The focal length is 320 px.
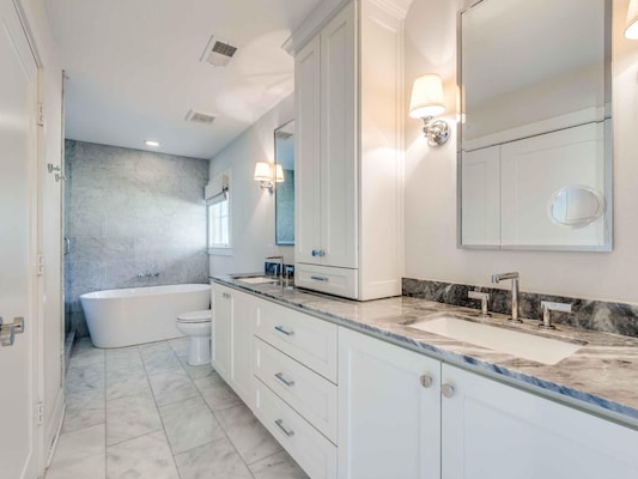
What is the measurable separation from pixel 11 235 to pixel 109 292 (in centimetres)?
343

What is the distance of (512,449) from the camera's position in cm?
79

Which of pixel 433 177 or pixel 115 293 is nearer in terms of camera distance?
pixel 433 177

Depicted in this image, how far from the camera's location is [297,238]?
2.15 m

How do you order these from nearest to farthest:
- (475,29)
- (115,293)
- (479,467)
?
(479,467) < (475,29) < (115,293)

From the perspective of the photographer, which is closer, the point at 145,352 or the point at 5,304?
the point at 5,304

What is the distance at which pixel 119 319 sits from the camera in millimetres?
3590

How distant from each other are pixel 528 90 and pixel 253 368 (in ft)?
6.66

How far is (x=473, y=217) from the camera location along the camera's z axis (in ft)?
4.94

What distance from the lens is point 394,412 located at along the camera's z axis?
1.08 m

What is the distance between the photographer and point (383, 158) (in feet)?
5.75

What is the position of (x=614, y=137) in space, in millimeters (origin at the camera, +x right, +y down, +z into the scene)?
(1006, -348, 1121)

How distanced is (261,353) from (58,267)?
1.54m

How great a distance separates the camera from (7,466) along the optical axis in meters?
1.11

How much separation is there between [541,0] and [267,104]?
2267 millimetres

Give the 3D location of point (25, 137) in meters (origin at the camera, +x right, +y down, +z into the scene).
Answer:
(-1.33, -0.46, 1.42)

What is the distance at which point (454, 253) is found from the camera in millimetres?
1595

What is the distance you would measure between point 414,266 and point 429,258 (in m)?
0.10

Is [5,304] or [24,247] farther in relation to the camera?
[24,247]

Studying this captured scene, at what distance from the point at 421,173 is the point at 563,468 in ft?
4.40

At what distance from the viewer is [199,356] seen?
3081 mm

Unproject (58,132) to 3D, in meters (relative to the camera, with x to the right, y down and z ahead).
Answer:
(-1.84, -0.75, 2.21)

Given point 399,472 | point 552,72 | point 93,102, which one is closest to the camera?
point 399,472
